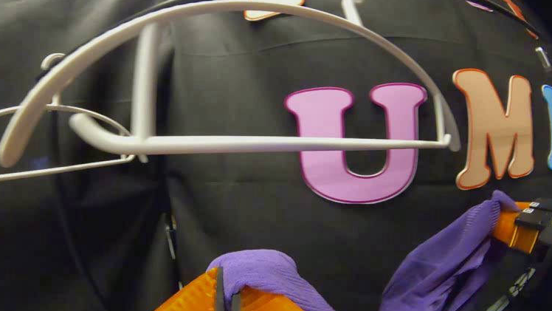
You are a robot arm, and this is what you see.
measured depth of the spot at pixel (359, 263)	460 mm
sensor-to-spot at pixel (319, 240) distance	477 mm
the spot at pixel (242, 77) to the spot at pixel (262, 240) dist	445 mm
straight-line distance the spot at pixel (359, 263) to the spot at pixel (377, 125)	339 mm
farther of the spot at pixel (242, 77) and the spot at pixel (122, 29)	the spot at pixel (242, 77)
camera-to-spot at pixel (134, 233) distance	444 mm
the spot at pixel (262, 240) depth value	504 mm
the spot at pixel (377, 125) z distance from camera	473 mm
